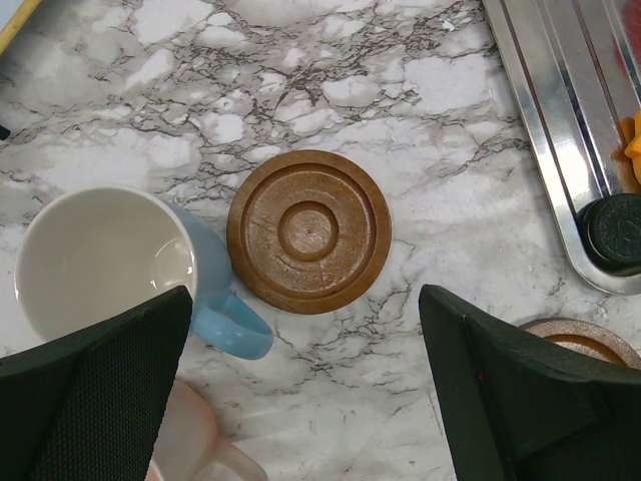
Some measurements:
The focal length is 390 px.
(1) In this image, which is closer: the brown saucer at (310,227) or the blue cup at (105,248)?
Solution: blue cup
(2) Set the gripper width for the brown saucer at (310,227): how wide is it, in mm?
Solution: 108
